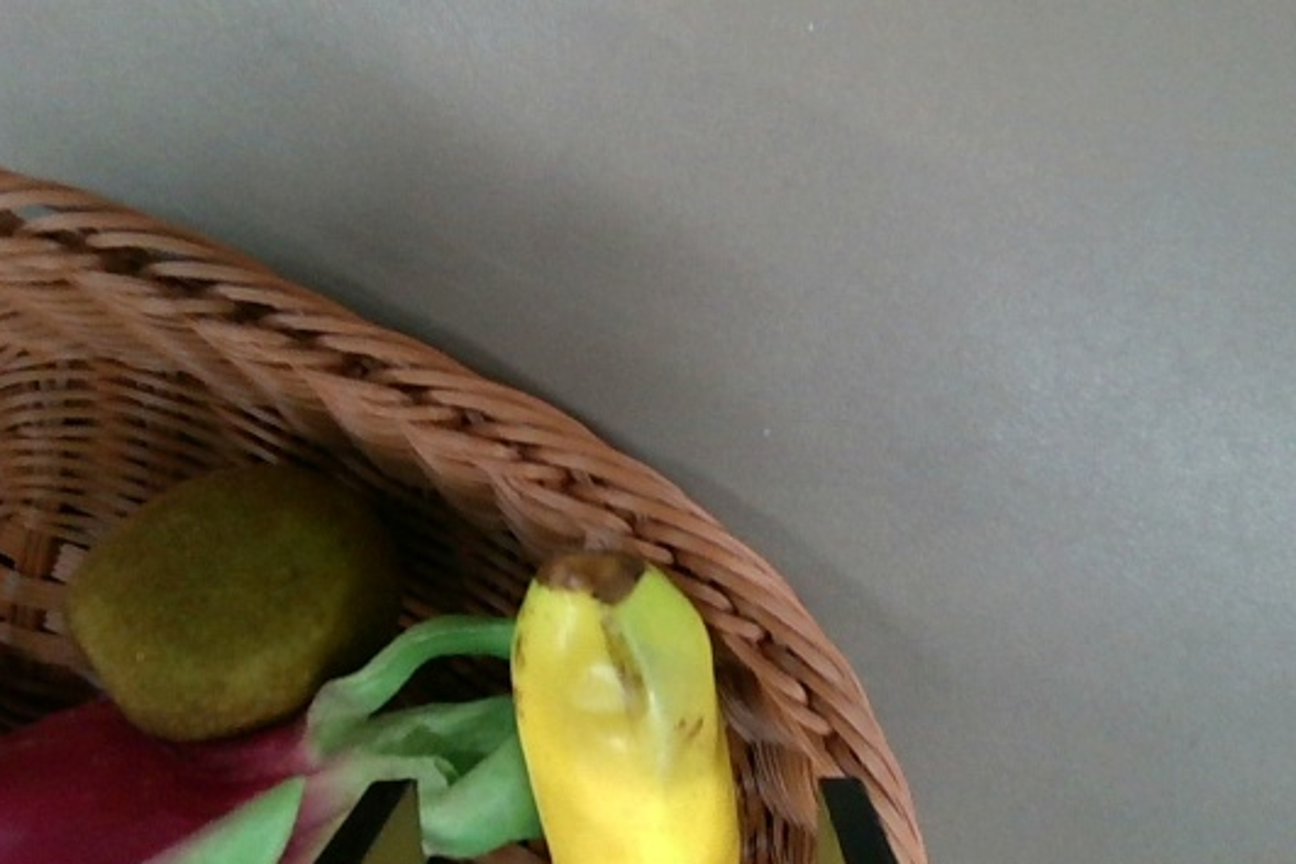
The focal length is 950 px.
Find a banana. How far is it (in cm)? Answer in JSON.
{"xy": [611, 650], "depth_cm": 15.6}
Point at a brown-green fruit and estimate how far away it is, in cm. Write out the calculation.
Location: (242, 589)
Endpoints: (171, 488), (303, 705)
Apparent size = sqrt((303 - 171)^2 + (705 - 488)^2) = 254 px
Physical size ≈ 5.7 cm
Distance from the camera = focal length * physical size / apparent size = 950 * 5.7 / 254 = 21.3 cm
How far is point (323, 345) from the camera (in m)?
0.187
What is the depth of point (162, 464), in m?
0.251
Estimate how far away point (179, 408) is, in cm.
24.7
